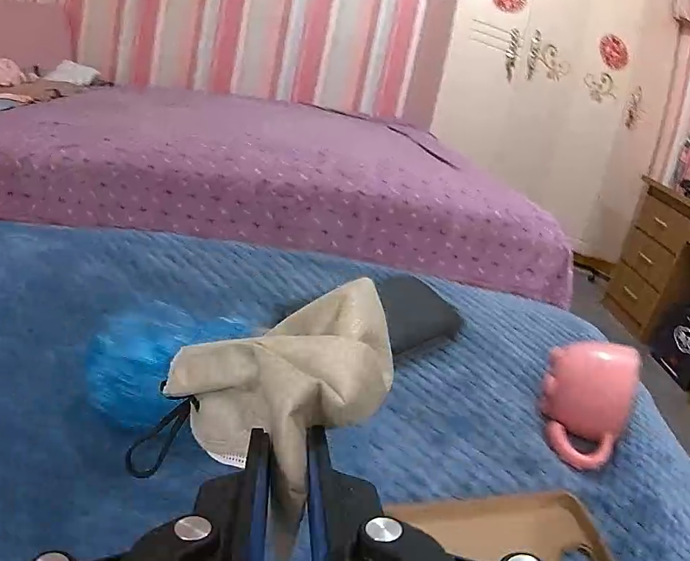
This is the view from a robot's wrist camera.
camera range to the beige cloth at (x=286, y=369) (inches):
5
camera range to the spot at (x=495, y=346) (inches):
15
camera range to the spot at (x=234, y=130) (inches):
48
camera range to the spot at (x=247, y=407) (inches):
5
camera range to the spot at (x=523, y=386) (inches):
14
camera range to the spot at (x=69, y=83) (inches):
73
